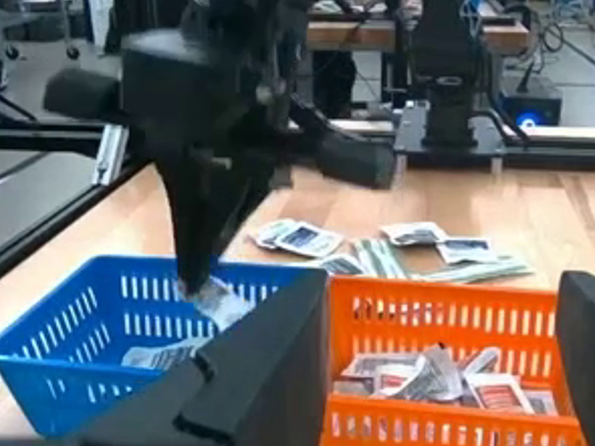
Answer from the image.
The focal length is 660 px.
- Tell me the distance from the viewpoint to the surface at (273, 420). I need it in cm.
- It's 7.4 centimeters away.
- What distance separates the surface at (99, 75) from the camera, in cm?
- Roughly 33.8 centimeters.
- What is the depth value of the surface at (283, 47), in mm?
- 312 millimeters from the camera.
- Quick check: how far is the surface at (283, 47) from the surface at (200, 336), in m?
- approx 0.192 meters
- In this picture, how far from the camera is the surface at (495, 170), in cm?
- The surface at (495, 170) sits about 71.0 centimeters away.
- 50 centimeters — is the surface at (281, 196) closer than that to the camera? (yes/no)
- No
